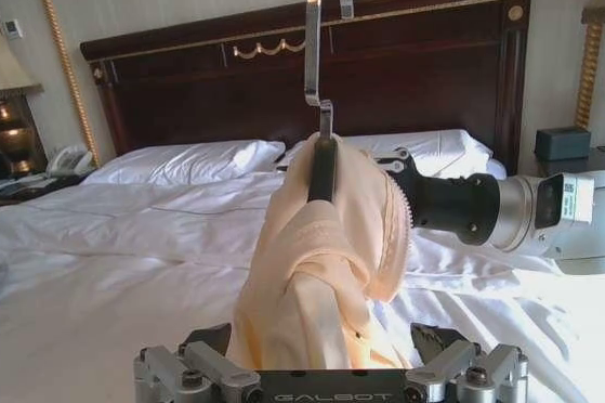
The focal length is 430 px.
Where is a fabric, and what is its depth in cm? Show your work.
Position in the image: (200, 164)
Edge pixels: (96, 171), (277, 157)
Size in the image = sqrt((277 - 96)^2 + (171 - 157)^2) = 182 px
Actual size ≈ 79.3 cm
Depth = focal length * actual size / size in the image = 430 * 79.3 / 182 = 187.4 cm
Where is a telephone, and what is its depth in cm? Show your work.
Position in the image: (73, 159)
Edge pixels: (51, 160), (91, 160)
Size in the image = 91 - 51 = 40 px
Actual size ≈ 19.1 cm
Depth = focal length * actual size / size in the image = 430 * 19.1 / 40 = 205.3 cm
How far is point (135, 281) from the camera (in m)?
0.907
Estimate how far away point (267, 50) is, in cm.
176.8
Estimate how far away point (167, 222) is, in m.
1.085
